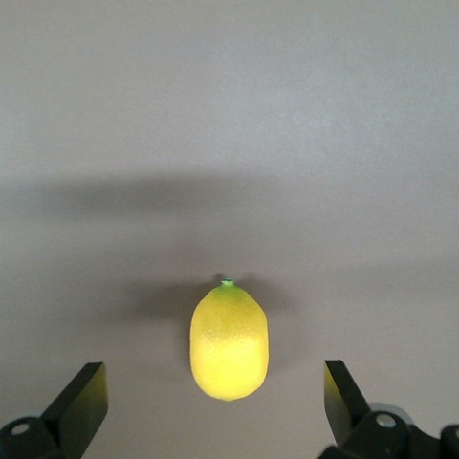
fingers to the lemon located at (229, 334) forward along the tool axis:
77 millimetres
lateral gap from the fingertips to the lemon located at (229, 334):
right by 4 millimetres
